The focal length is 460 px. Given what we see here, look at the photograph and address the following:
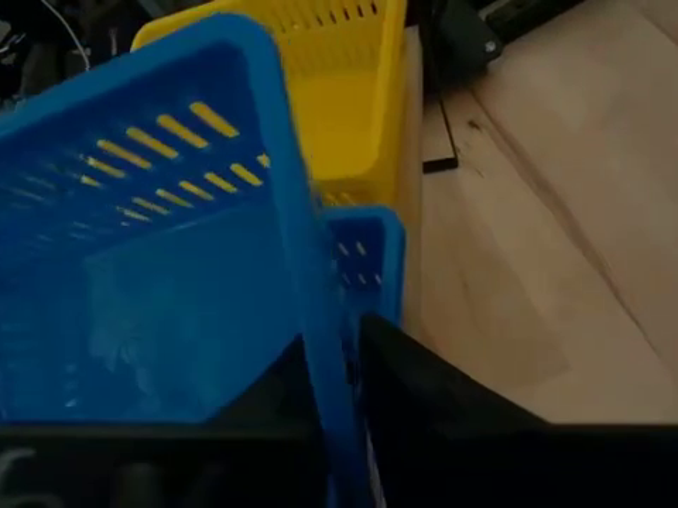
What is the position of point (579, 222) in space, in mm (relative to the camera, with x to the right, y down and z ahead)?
(170, -22, 333)

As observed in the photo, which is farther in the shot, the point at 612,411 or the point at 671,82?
the point at 671,82

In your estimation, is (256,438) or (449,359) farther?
(449,359)

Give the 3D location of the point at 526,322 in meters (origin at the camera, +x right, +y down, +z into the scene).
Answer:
(0.128, 0.047, 0.319)

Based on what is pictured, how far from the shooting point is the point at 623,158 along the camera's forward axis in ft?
1.116

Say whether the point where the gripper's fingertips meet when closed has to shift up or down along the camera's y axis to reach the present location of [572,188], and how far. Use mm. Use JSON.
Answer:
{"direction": "up", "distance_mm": 68}

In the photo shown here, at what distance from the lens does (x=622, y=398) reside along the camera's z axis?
0.928 feet

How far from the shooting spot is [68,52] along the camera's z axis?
7.464ft

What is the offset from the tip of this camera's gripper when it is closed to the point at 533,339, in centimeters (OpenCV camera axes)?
(12.6, 3.7, 20.4)

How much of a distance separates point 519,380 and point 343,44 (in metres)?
0.238

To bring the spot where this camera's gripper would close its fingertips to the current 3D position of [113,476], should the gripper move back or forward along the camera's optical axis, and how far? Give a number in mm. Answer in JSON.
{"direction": "back", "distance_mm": 77}

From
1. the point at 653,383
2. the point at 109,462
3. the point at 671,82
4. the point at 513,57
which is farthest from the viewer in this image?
the point at 513,57

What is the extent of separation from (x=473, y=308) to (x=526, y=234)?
67mm

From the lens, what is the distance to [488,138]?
0.386 metres

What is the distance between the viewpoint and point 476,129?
1.291ft

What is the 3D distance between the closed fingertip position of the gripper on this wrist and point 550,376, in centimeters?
24.0

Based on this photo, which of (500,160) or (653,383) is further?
(500,160)

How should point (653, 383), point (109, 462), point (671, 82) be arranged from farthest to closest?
1. point (671, 82)
2. point (653, 383)
3. point (109, 462)

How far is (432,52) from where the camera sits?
1.336 ft

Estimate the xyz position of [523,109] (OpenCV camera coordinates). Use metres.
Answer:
(0.151, -0.119, 0.385)

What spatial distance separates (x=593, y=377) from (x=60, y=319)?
0.301m

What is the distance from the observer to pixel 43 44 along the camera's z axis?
2253 millimetres

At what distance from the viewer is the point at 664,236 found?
311mm

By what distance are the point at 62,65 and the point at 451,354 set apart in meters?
2.781

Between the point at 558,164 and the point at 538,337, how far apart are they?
13.6cm

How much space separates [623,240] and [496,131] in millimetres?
130

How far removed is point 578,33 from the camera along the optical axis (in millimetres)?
394
